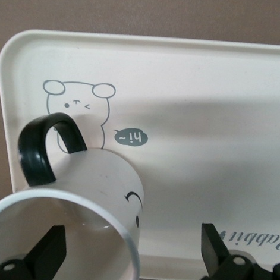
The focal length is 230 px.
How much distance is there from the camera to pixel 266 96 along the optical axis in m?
0.18

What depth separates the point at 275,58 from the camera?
17.1 cm

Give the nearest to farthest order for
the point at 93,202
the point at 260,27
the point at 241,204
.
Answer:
the point at 93,202
the point at 260,27
the point at 241,204

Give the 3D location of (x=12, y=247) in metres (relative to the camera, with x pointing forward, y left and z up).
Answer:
(0.152, 0.083, -0.070)

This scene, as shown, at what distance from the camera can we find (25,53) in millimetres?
185

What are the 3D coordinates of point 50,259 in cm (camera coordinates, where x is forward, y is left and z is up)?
(12.9, 5.0, -6.6)

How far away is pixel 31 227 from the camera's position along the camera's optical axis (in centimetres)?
17.1

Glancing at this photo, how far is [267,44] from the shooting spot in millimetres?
170

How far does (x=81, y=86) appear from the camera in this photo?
190 millimetres

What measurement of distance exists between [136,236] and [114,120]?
9.6 cm

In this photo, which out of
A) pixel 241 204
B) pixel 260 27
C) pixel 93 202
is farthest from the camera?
pixel 241 204

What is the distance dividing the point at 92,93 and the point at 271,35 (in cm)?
14.5

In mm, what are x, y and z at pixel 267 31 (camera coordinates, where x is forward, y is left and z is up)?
(168, -95, 81)

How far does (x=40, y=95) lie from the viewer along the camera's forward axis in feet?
0.64

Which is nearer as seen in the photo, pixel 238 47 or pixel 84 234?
pixel 238 47

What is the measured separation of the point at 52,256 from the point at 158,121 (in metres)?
0.12

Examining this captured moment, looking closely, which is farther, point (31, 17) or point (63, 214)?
point (63, 214)

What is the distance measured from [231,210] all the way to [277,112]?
9.6cm

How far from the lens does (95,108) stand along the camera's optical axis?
0.19 m

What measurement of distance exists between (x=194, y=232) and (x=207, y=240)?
0.325 feet

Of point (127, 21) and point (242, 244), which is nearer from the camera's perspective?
point (127, 21)

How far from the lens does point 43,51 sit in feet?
0.60
